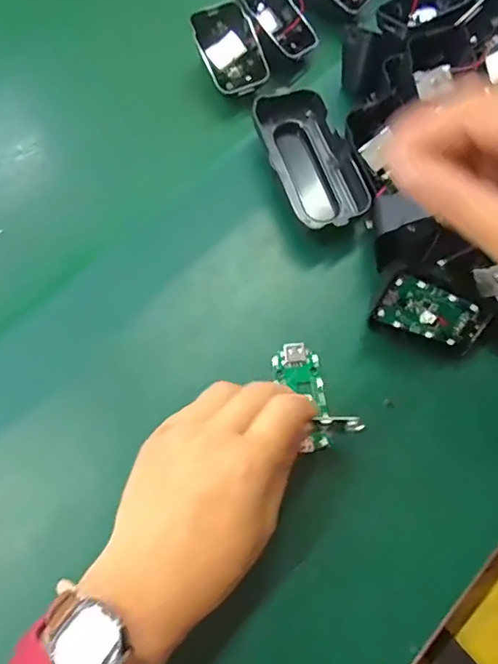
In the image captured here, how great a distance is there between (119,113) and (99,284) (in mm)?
355

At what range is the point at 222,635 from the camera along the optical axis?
26.1 centimetres

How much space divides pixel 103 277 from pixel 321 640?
0.938 metres

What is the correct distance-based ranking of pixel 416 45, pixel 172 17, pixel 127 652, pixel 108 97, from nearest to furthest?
pixel 127 652, pixel 416 45, pixel 172 17, pixel 108 97

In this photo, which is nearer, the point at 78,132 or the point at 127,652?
the point at 127,652

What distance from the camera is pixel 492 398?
1.017ft

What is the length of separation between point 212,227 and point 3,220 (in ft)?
1.431

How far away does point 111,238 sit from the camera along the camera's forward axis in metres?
1.087

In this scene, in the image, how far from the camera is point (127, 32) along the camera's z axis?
0.930 m

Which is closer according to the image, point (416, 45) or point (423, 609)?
point (423, 609)

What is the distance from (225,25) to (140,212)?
0.748 metres

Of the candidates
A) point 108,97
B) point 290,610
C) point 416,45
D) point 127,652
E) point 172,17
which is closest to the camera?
point 127,652

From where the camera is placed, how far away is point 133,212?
1097 mm

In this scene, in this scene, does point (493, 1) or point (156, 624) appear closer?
point (156, 624)

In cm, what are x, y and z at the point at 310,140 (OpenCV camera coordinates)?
(4.5, -13.9, 36.2)

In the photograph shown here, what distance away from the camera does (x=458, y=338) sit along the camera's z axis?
31.0 cm

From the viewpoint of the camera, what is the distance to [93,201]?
1.068m

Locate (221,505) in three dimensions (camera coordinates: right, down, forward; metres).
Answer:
(-0.012, 0.072, 0.212)

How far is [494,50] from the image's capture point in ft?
1.128

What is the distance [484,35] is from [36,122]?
908mm

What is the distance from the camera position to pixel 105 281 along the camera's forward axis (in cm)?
109.4

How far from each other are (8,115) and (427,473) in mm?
1022

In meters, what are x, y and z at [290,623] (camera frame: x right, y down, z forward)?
(0.022, 0.157, 0.273)
